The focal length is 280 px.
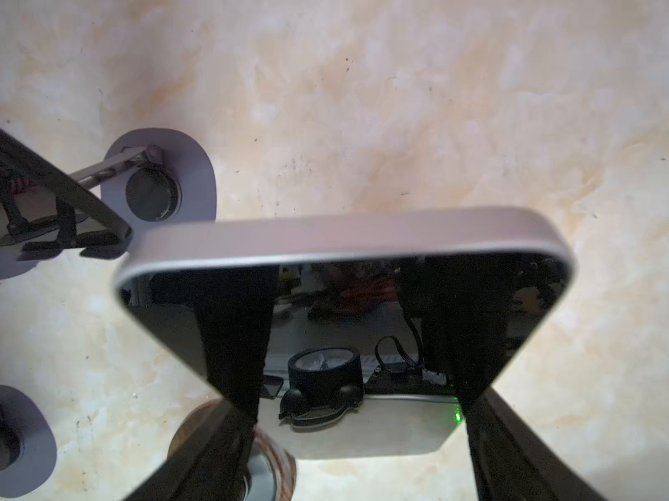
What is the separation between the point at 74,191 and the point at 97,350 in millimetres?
156

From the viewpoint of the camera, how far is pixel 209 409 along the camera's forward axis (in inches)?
8.31

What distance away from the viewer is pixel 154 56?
190 mm

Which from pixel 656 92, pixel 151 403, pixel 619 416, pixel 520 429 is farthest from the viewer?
pixel 151 403

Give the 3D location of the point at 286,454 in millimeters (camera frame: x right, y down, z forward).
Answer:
(-32, 132, 200)

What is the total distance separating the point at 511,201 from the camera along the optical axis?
16.2 centimetres

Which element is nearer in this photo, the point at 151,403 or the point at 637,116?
the point at 637,116

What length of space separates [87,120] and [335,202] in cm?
17.6

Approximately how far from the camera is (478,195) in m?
0.165

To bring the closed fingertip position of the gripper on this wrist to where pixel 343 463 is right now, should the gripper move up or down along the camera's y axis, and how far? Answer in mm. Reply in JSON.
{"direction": "down", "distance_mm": 91}

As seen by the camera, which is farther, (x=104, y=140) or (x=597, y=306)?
(x=104, y=140)

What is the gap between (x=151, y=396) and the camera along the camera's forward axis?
219mm

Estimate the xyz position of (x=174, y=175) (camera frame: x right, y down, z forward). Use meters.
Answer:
(-0.105, -0.047, 0.197)

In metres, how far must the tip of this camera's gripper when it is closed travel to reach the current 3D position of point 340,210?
0.112

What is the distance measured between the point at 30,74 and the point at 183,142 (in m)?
0.114

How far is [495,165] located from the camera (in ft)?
0.531

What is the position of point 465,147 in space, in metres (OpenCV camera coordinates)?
(0.080, -0.059, 0.164)

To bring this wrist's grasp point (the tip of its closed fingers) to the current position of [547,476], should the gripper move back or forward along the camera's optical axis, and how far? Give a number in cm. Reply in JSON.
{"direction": "back", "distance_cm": 4.1}

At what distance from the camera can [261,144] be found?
0.185 meters

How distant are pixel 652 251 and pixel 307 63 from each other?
0.236 metres

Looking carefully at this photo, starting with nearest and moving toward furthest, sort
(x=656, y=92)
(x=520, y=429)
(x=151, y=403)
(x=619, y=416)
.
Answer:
(x=520, y=429) < (x=656, y=92) < (x=619, y=416) < (x=151, y=403)

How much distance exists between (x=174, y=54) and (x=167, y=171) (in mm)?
70

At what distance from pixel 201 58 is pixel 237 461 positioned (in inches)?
8.14

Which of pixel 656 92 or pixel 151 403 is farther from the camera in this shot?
pixel 151 403

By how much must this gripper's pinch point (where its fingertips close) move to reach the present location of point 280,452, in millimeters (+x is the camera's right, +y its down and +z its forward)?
(-44, 81, 103)

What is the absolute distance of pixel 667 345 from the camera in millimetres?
156

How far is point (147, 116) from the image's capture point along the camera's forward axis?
0.195m
